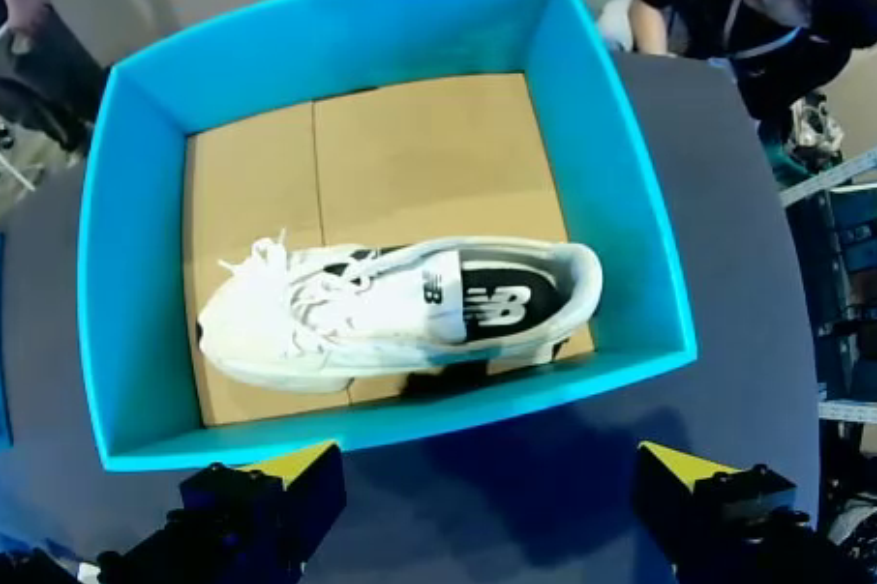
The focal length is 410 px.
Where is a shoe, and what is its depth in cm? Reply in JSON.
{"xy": [310, 320], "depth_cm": 23.3}
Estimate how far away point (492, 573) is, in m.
0.311
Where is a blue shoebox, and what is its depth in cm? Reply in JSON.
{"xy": [318, 43], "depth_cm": 26.0}
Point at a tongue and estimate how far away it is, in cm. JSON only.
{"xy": [413, 300], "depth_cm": 22.7}
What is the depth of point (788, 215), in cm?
114.4
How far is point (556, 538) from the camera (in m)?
0.324
